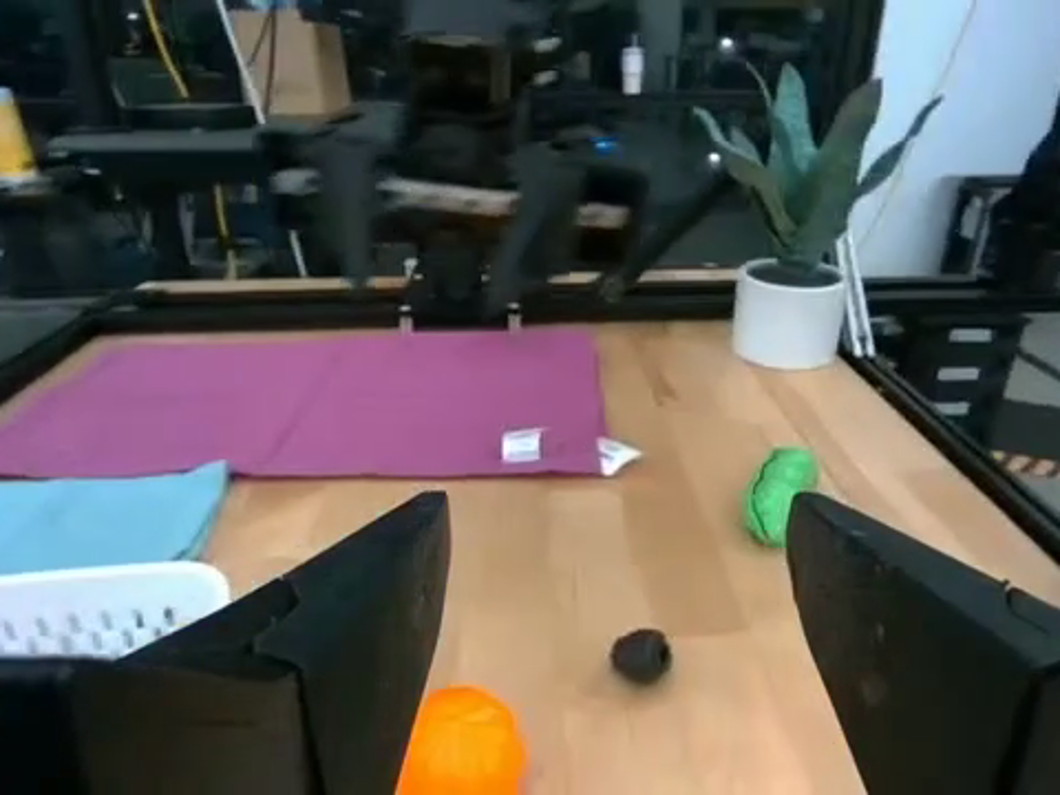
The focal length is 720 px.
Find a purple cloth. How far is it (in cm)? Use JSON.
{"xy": [383, 405], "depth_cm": 56.0}
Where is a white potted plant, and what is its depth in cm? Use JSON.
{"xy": [804, 188], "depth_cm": 56.7}
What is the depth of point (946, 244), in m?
3.32
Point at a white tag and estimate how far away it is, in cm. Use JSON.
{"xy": [619, 453], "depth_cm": 48.9}
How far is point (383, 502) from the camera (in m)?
0.45
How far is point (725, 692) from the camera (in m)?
0.32
